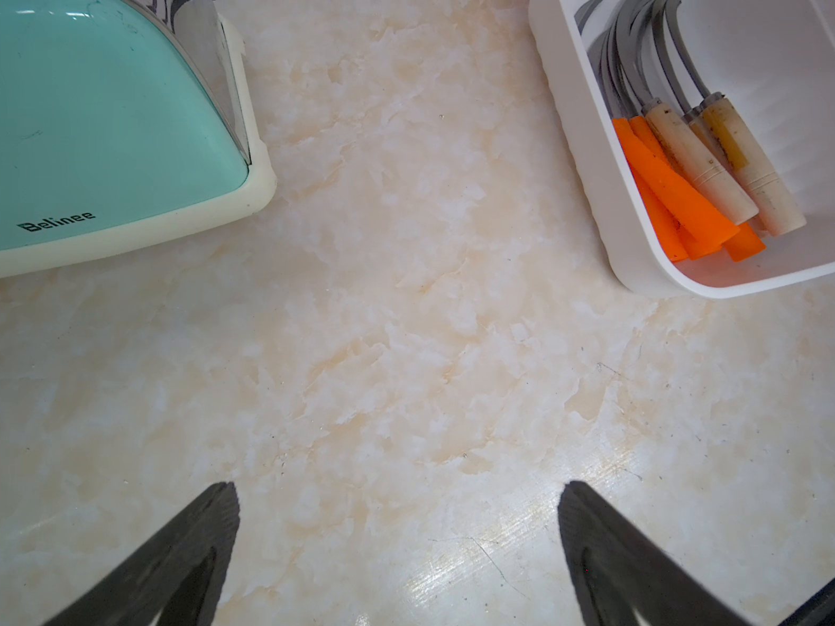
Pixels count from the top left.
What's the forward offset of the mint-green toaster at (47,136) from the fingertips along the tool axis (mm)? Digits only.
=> 136
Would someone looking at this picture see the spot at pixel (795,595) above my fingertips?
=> no
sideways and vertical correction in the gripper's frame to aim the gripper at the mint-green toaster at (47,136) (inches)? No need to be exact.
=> 7 left and 3 up
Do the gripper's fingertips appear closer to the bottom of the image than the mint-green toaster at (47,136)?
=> yes
